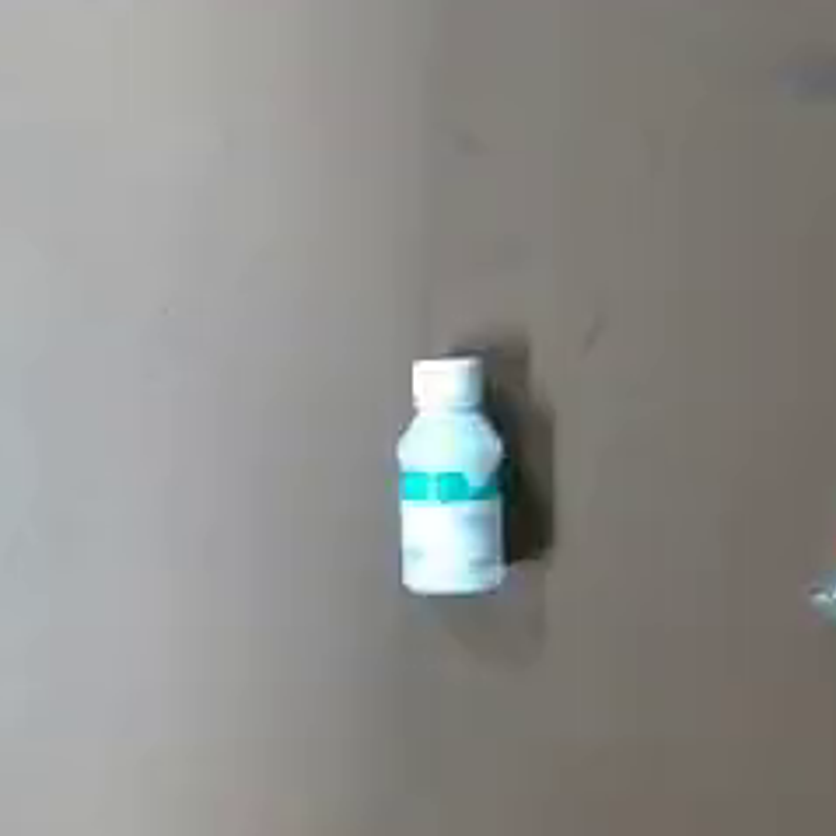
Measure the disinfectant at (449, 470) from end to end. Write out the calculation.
Real size ≈ 10.1 cm
Edge pixels: (446, 358), (453, 592)
Size in pixels = √((453 - 446)² + (592 - 358)²) = 234 px
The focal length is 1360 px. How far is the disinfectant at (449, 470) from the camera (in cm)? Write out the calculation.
Distance = focal length × real size / size in pixels = 1360 × 10.1 / 234 = 58.7 cm
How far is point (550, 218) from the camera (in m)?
0.600
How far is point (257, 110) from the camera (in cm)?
59.3
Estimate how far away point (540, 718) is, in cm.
64.3
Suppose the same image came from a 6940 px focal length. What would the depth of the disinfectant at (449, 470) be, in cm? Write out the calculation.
Distance = focal length × real size / size in pixels = 6940 × 10.1 / 234 = 299.5 cm
